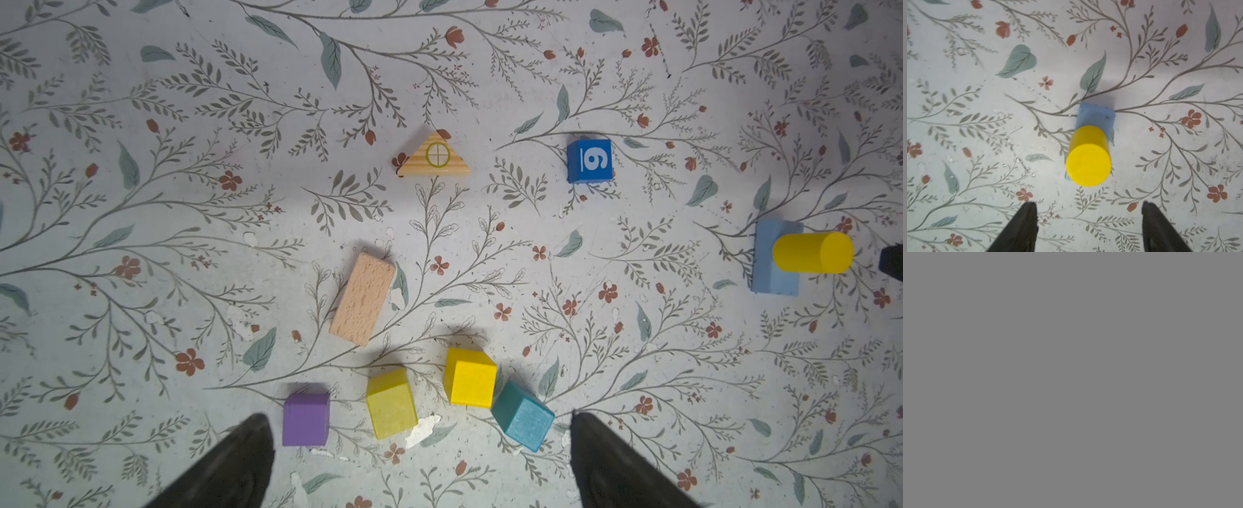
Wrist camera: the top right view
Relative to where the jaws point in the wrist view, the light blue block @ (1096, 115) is 0.3 inches up.
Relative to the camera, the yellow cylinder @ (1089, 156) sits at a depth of 5.0 inches.
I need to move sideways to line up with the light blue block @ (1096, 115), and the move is 0.3 inches to the right.
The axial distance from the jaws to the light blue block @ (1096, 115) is 2.8 inches.
